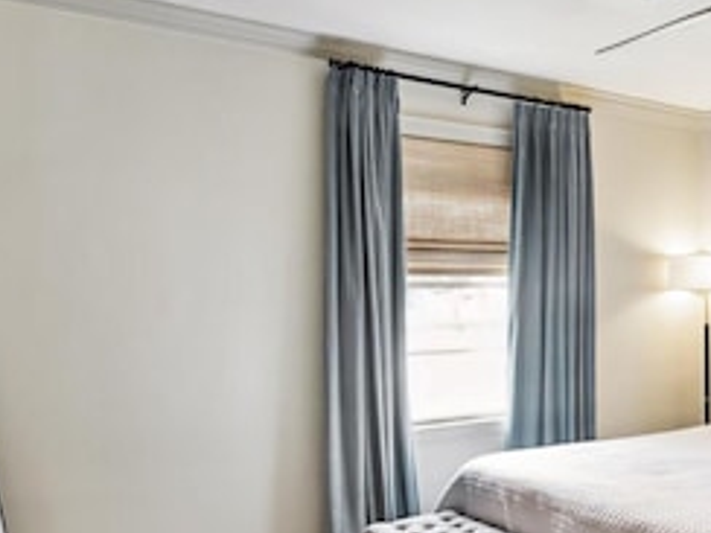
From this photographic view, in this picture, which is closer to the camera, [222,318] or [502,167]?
[222,318]

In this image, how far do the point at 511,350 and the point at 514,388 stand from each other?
0.21 metres

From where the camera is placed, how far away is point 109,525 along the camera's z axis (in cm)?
347

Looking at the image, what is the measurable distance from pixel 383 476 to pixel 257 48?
205 centimetres

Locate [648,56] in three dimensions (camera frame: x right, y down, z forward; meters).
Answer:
(1.48, -1.05, 3.99)

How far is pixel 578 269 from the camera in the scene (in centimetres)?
453

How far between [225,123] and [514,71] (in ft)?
5.26

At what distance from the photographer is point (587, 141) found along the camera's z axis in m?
4.59

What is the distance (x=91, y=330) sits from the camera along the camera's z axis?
3.48 m

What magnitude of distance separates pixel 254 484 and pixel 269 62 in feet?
6.26

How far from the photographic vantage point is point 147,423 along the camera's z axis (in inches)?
140

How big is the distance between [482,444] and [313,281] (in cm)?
134

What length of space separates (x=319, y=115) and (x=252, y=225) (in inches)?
24.6

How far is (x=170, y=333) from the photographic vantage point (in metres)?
3.61

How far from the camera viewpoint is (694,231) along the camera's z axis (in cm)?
512

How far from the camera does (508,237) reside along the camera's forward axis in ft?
14.5

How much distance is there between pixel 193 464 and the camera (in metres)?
3.63

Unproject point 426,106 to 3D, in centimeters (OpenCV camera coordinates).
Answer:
(39, -81, 424)

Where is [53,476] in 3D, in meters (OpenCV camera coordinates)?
(-1.16, 0.84, 3.39)

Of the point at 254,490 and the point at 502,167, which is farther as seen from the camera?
the point at 502,167

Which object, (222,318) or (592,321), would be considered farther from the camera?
(592,321)
